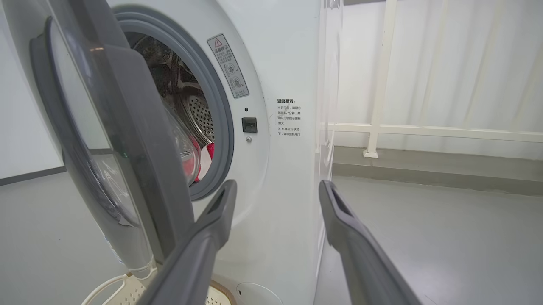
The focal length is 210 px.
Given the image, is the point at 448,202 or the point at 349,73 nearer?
the point at 448,202

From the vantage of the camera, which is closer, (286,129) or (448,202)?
(286,129)

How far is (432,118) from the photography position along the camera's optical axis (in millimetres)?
1086

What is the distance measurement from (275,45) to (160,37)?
0.603 ft

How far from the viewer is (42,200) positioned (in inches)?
44.64

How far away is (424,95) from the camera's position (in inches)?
41.55

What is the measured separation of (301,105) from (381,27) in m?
1.11

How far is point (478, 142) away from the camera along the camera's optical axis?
109.1 cm

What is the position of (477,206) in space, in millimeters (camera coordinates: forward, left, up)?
(855, -895, -162)

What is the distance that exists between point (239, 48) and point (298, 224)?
0.893 feet

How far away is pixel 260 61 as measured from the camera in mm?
251

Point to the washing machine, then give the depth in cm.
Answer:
[280,85], 25.5 cm

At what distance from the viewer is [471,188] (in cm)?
96.3

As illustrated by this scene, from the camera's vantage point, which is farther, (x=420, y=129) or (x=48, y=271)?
(x=420, y=129)

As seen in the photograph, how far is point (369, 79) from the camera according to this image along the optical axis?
111.7cm

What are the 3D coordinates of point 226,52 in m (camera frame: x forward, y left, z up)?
(0.278, 0.060, 0.158)

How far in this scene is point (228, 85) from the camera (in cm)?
29.8

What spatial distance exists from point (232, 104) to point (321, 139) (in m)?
0.14
